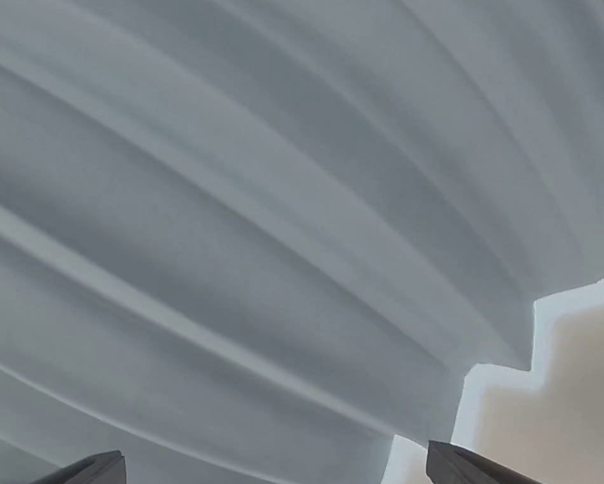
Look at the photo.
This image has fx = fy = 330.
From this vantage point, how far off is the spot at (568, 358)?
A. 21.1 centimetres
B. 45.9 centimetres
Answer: B
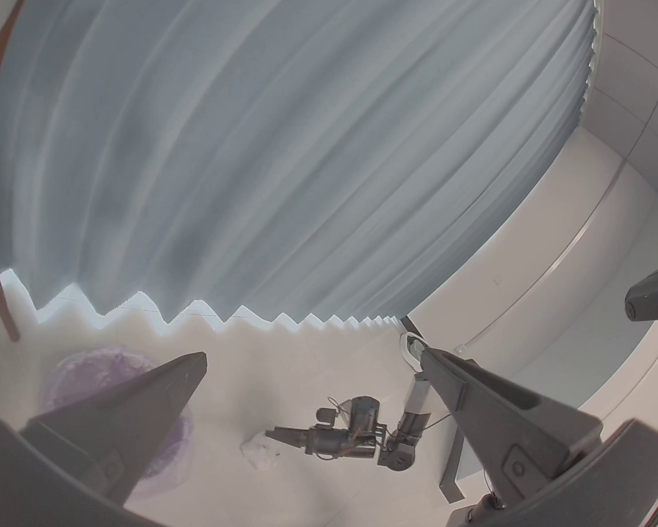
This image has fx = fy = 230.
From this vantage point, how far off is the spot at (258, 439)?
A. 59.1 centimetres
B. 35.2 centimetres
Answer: A
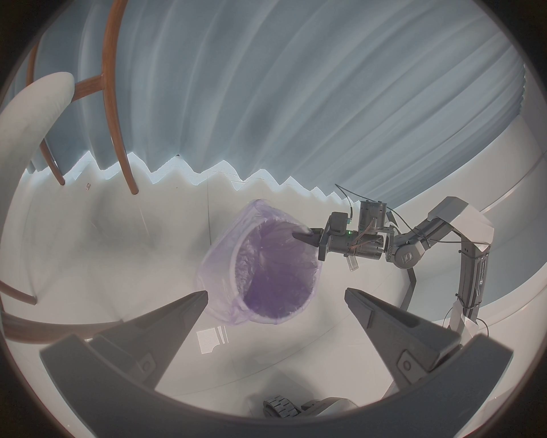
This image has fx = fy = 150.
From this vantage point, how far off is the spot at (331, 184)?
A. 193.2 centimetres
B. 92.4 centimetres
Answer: B
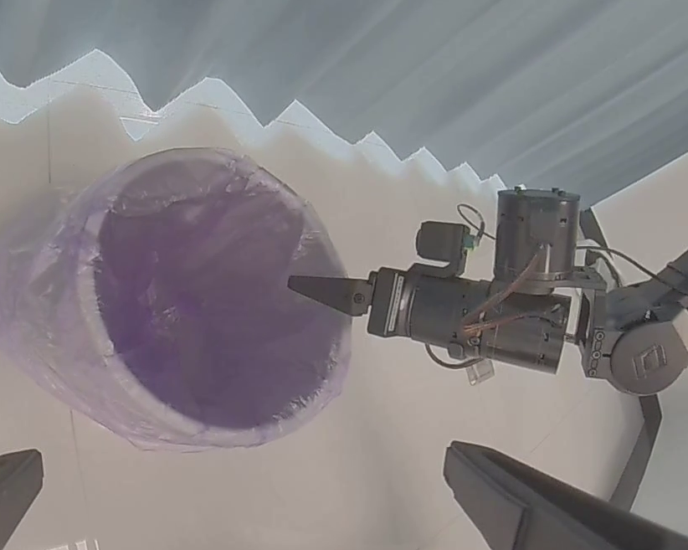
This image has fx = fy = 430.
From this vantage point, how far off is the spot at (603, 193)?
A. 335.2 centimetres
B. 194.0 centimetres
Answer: B
